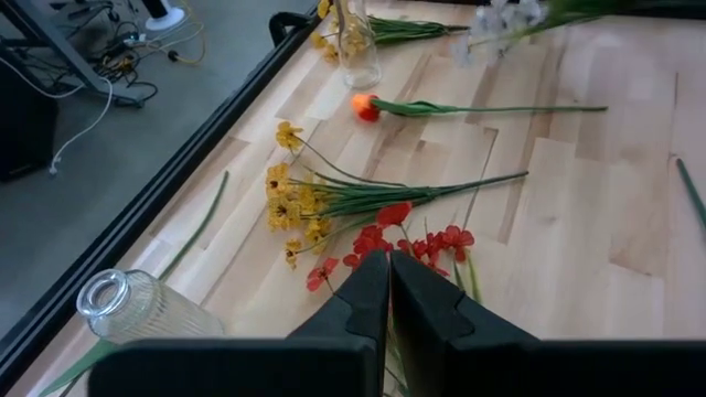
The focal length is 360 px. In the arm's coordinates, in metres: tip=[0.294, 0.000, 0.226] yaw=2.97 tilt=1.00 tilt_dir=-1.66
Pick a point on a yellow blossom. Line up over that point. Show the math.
Yellow blossom: pixel (288, 139)
Spot straight below the gripper: (405, 392)
Offset right in the image ≈ -0.123 m
Offset up in the image ≈ 0.280 m
Image right, in the arm's axes = (cos(yaw), sin(yaw)) = (cos(2.97), sin(2.97)) = (-0.985, 0.171)
Image up, in the arm's axes = (-sin(yaw), cos(yaw)) = (-0.171, -0.985)
Move = offset right × image right + offset up × image up = -0.123 × (-0.985, 0.171) + 0.280 × (-0.171, -0.985) = (0.073, -0.297) m
New position = tip + move = (0.294, 0.000) + (0.073, -0.297) = (0.367, -0.297) m
Length of the move = √(0.073² + (-0.297)²) = 0.306 m
Lined up before moving (within 0.02 m)? 0.306 ≥ 0.02, so no
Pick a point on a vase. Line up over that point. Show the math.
Vase: pixel (356, 49)
Spot straight below the gripper: (405, 392)
Offset right in the image ≈ -0.032 m
Offset up in the image ≈ 0.412 m
Image right, in the arm's axes = (cos(yaw), sin(yaw)) = (cos(2.97), sin(2.97)) = (-0.985, 0.171)
Image up, in the arm's axes = (-sin(yaw), cos(yaw)) = (-0.171, -0.985)
Move = offset right × image right + offset up × image up = -0.032 × (-0.985, 0.171) + 0.412 × (-0.171, -0.985) = (-0.039, -0.411) m
New position = tip + move = (0.294, 0.000) + (-0.039, -0.411) = (0.255, -0.411) m
Length of the move = √((-0.039)² + (-0.411)²) = 0.413 m
Lined up before moving (within 0.02 m)? 0.413 ≥ 0.02, so no
